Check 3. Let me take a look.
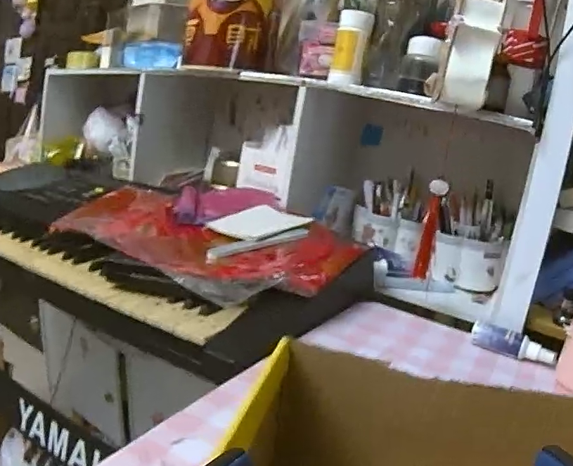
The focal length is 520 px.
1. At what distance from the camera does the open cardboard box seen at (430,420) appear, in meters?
0.342 m.
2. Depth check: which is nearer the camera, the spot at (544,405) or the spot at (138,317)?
The spot at (544,405).
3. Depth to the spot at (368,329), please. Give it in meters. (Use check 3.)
0.692 m.
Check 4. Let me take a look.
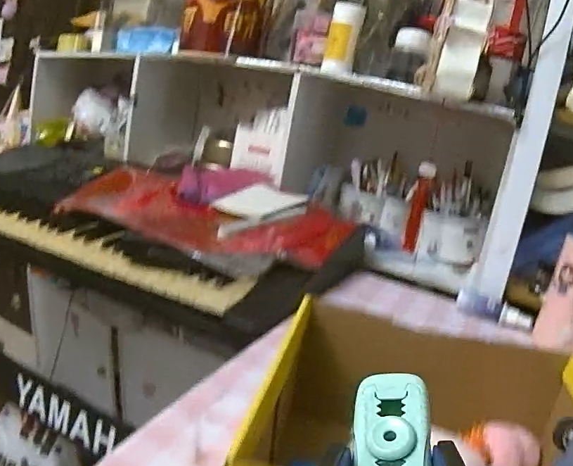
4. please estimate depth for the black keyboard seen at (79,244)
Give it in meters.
0.789 m.
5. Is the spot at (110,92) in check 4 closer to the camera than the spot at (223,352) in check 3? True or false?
False.
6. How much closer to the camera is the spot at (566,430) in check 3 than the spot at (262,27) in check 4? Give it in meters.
0.697 m.
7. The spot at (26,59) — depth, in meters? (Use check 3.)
1.767 m.
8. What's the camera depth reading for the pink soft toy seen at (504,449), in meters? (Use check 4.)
0.363 m.
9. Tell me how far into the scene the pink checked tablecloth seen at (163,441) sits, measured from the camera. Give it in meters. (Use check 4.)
0.412 m.
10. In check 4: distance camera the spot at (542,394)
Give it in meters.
0.412 m.
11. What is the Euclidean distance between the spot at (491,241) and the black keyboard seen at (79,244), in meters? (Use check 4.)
0.650 m.
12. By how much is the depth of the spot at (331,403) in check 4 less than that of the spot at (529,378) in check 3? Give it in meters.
0.143 m.
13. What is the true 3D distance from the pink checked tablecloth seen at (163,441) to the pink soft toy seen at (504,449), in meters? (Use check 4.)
0.284 m.
